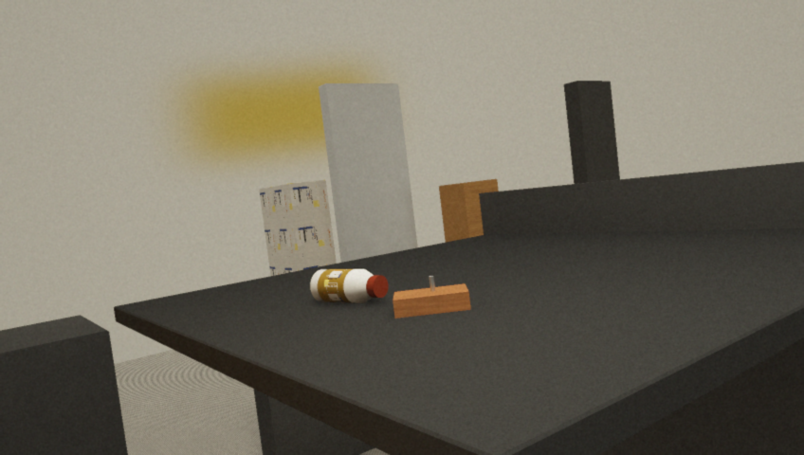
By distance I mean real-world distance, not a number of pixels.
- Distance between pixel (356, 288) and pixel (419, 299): 135 millimeters
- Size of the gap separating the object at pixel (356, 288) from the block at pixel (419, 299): 46 millimeters
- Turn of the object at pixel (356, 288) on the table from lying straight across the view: 41 deg
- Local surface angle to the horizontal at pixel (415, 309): 90 deg
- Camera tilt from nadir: 87 deg
